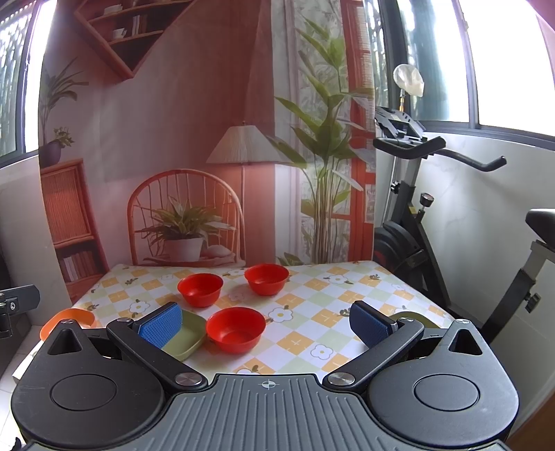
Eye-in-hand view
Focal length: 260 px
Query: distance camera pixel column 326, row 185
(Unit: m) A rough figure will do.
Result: I'd say 0.89 m.
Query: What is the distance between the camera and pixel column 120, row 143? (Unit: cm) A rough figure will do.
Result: I'd estimate 71 cm.
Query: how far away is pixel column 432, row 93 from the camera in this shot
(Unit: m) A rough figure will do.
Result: 1.10 m.
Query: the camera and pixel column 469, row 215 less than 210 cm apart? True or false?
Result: True.
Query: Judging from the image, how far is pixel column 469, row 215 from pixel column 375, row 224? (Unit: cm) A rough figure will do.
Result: It comes to 45 cm.
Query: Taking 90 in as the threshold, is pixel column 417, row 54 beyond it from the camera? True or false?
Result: False.
